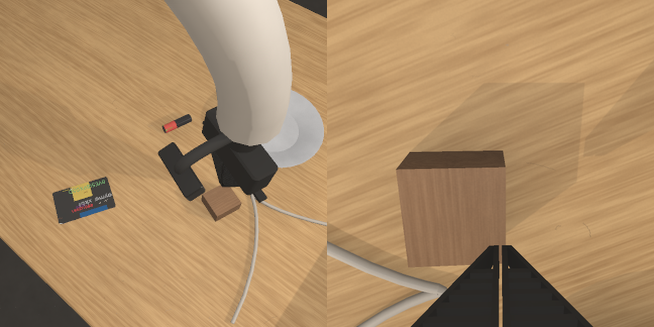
which one is more distant the block at (452,205) or point (614,254) -> point (614,254)
the depth at point (624,302)? In centimeters, please. Just the number. -> 16.3
Say which is more distant from the camera: point (479,144) or point (620,285). -> point (620,285)
What's the depth of point (424,151) in this frame? In centimeters, please. Just the number. -> 13.4
Is the gap between the camera and point (581,78) smaller than 17 centimetres? Answer yes or no. -> Yes.
What's the range from the camera to point (341,141)? In centimeters, please. Just the number. -> 13.3
How far is the block at (452,205) located from point (341,141)? In centimeters, please. Just the number. -> 5.5
